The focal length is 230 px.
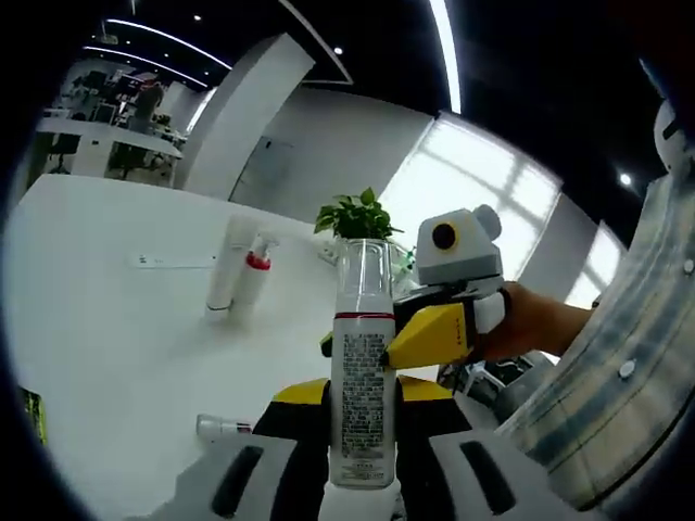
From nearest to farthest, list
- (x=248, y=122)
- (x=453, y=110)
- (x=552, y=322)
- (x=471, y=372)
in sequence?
(x=552, y=322)
(x=471, y=372)
(x=453, y=110)
(x=248, y=122)

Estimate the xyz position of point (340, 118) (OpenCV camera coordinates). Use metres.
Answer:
(-0.237, -2.107, 2.564)

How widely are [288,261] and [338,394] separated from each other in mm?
725

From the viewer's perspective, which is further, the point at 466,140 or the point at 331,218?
the point at 466,140

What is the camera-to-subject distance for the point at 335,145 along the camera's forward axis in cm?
260.3

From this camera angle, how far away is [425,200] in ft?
7.64

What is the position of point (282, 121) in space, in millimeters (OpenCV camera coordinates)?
(-1174, -2412, 2853)

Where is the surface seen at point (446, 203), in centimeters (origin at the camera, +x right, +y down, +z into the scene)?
(95.0, -77.0, 224.6)

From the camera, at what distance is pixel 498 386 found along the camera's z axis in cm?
113.1

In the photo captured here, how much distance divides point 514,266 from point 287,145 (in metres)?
3.26

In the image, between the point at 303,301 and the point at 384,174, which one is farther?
the point at 384,174

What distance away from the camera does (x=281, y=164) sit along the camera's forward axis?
2.83 m

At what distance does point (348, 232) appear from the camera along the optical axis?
100.2 cm

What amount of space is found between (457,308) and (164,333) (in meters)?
0.36

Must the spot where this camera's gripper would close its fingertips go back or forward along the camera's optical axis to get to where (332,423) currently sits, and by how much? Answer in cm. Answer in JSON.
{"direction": "back", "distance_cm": 4.3}

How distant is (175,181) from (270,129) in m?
1.78

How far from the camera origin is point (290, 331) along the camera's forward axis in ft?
1.44

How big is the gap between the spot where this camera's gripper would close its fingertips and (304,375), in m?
0.27

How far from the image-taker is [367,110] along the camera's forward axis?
8.016 feet

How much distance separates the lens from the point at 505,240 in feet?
6.68

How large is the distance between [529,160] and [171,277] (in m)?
3.10

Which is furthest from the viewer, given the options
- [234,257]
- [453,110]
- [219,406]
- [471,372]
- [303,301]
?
[453,110]

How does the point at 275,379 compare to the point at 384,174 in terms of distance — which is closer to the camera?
the point at 275,379

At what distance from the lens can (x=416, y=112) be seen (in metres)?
2.25

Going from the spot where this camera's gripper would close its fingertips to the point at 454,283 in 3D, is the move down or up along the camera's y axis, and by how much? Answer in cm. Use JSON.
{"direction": "up", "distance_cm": 4.3}

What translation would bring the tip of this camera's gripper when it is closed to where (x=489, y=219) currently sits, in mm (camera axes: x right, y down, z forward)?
(123, -102, 59)

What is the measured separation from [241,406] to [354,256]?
0.26 metres
